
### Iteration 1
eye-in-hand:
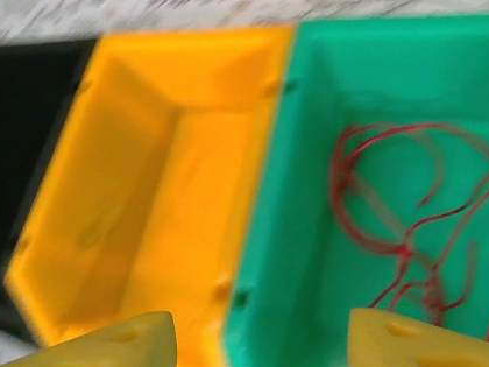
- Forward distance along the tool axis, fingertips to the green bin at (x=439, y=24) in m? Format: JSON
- {"value_m": 0.113}
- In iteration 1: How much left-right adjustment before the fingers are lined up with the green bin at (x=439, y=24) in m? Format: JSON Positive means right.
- {"right_m": 0.072}

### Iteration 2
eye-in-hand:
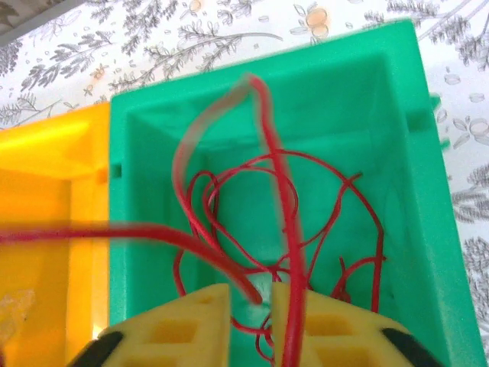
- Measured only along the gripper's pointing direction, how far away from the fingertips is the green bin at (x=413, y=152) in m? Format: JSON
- {"value_m": 0.014}
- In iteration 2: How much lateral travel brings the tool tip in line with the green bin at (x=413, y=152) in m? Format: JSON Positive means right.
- {"right_m": 0.048}
